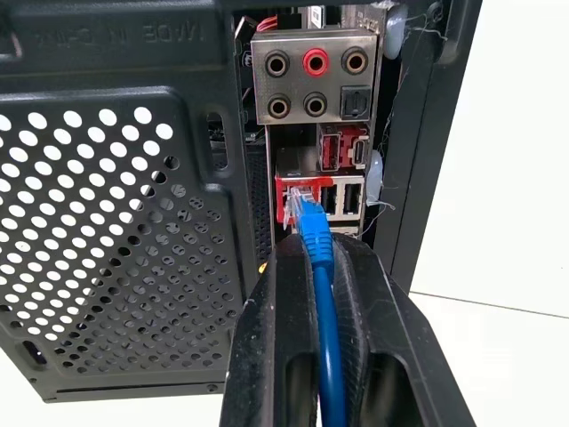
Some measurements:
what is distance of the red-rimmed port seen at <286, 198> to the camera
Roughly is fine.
~13 cm
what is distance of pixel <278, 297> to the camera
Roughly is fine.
~7 cm
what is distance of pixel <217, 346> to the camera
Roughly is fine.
~17 cm
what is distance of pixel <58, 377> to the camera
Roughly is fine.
~18 cm
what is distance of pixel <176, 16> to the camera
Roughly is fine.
~9 cm
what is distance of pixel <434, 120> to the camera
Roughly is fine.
~11 cm
